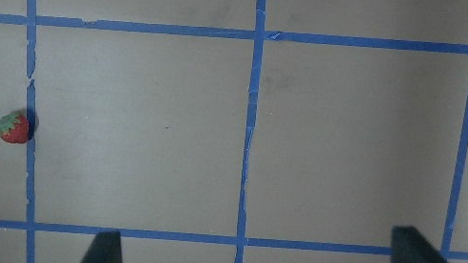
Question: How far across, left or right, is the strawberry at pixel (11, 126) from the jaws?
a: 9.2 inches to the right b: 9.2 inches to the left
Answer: b

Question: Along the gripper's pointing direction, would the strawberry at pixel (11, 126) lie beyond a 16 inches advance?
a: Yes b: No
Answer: b

